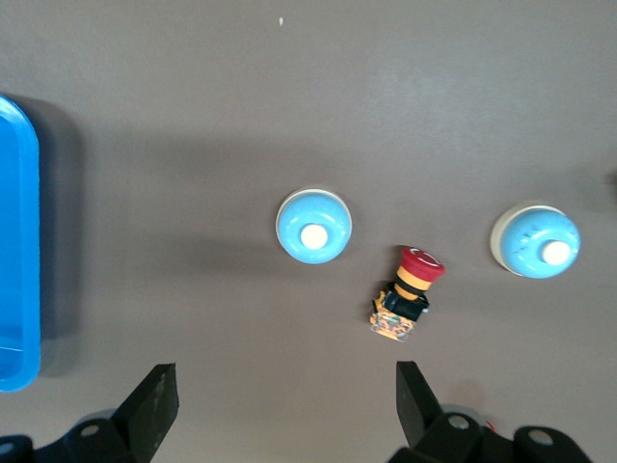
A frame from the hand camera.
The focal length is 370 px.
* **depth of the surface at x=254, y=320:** 35.1 centimetres.
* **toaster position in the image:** No toaster in this image.
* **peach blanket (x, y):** Not in frame.
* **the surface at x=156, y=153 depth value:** 31.0 centimetres.
